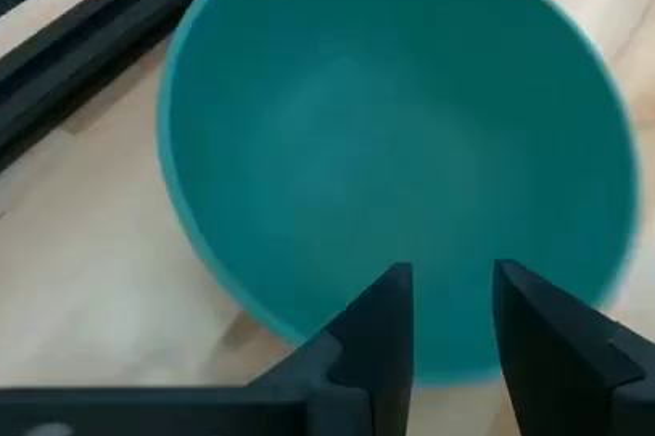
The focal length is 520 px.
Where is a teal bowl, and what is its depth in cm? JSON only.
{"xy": [395, 129], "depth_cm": 21.9}
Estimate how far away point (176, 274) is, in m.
0.184
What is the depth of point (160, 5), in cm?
20.5
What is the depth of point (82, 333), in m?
0.169
